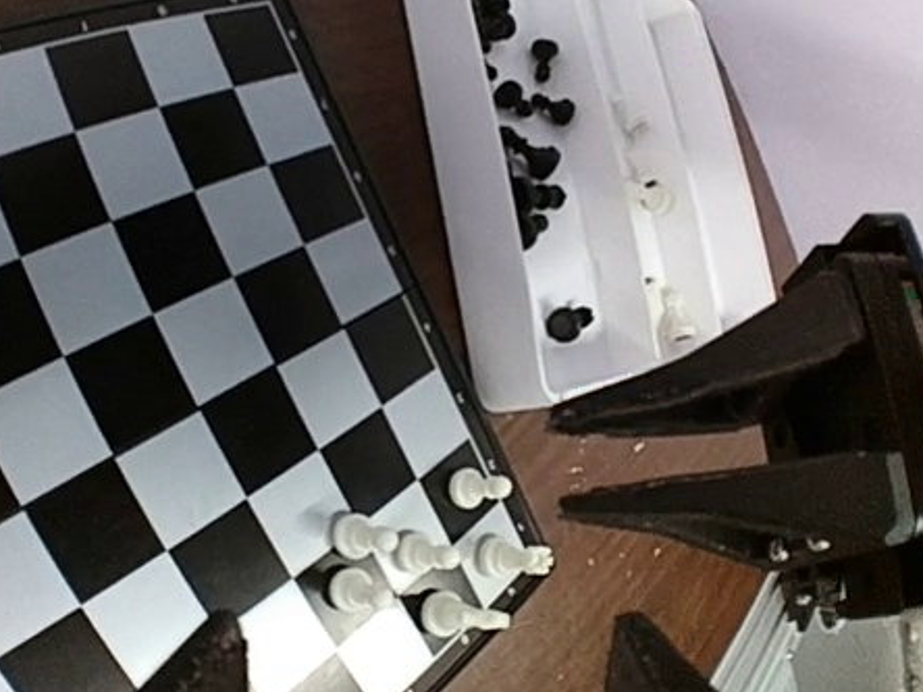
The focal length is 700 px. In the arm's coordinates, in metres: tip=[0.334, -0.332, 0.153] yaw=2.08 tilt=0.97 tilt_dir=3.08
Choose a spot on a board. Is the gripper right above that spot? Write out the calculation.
Board: pixel (86, 327)
Where the gripper would land: (163, 575)
Gap right in the picture ≈ -0.031 m
Gap up in the picture ≈ 0.070 m
Picture right, in the arm's axes = (cos(yaw), sin(yaw)) = (cos(2.08), sin(2.08)) = (-0.487, 0.873)
Picture up, in the arm's axes = (-sin(yaw), cos(yaw)) = (-0.873, -0.487)
Move = gap right × picture right + gap up × picture up = -0.031 × (-0.487, 0.873) + 0.070 × (-0.873, -0.487) = (-0.046, -0.061) m
Goal = tip + move = (0.334, -0.332) + (-0.046, -0.061) = (0.288, -0.393) m
Distance to move = √((-0.046)² + (-0.061)²) = 0.076 m
Lined up (within 0.02 m)? 0.076 ≥ 0.02, so no
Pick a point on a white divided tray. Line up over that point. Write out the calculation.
White divided tray: pixel (637, 67)
Where the gripper would land: (163, 575)
Gap right in the picture ≈ 0.269 m
Gap up in the picture ≈ 0.305 m
Picture right, in the arm's axes = (cos(yaw), sin(yaw)) = (cos(2.08), sin(2.08)) = (-0.487, 0.873)
Picture up, in the arm's axes = (-sin(yaw), cos(yaw)) = (-0.873, -0.487)
Move = gap right × picture right + gap up × picture up = 0.269 × (-0.487, 0.873) + 0.305 × (-0.873, -0.487) = (-0.397, 0.086) m
Goal = tip + move = (0.334, -0.332) + (-0.397, 0.086) = (-0.063, -0.246) m
Distance to move = √((-0.397)² + 0.086²) = 0.406 m
Lined up before moving (within 0.02 m)? 0.406 ≥ 0.02, so no
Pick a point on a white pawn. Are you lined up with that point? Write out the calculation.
White pawn: pixel (447, 614)
Where the gripper would land: (163, 575)
Gap right in the picture ≈ 0.108 m
Gap up in the picture ≈ -0.014 m
Picture right, in the arm's axes = (cos(yaw), sin(yaw)) = (cos(2.08), sin(2.08)) = (-0.487, 0.873)
Picture up, in the arm's axes = (-sin(yaw), cos(yaw)) = (-0.873, -0.487)
Move = gap right × picture right + gap up × picture up = 0.108 × (-0.487, 0.873) + (-0.014) × (-0.873, -0.487) = (-0.040, 0.101) m
Goal = tip + move = (0.334, -0.332) + (-0.040, 0.101) = (0.294, -0.231) m
Distance to move = √((-0.040)² + 0.101²) = 0.109 m
Lined up (within 0.02 m)? 0.109 ≥ 0.02, so no
